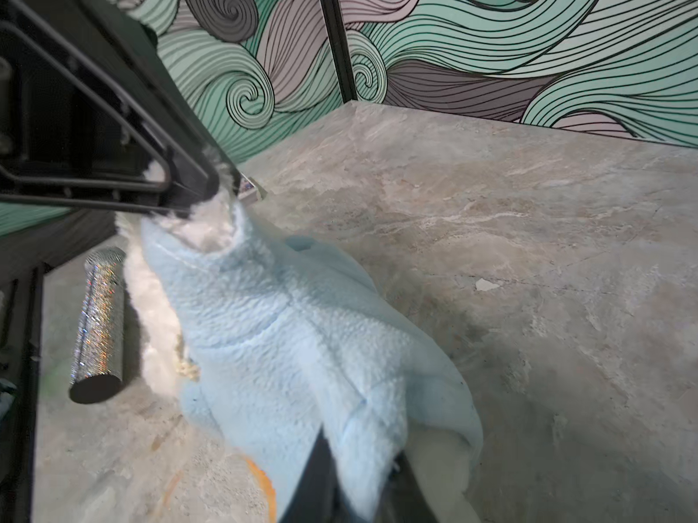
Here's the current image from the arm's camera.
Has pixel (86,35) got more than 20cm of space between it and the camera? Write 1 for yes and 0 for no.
0
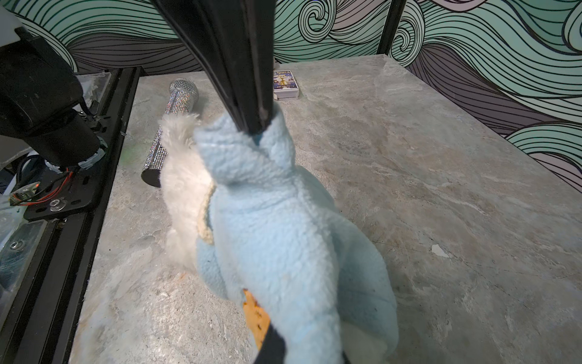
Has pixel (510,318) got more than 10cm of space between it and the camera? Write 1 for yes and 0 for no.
1
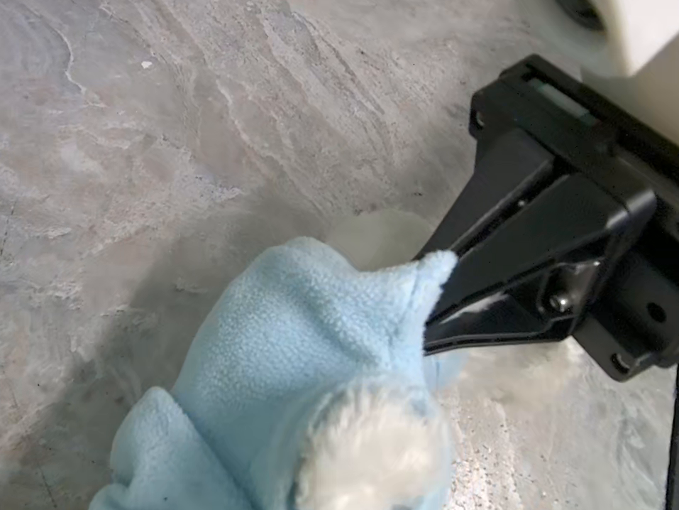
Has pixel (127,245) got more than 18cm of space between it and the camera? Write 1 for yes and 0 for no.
1
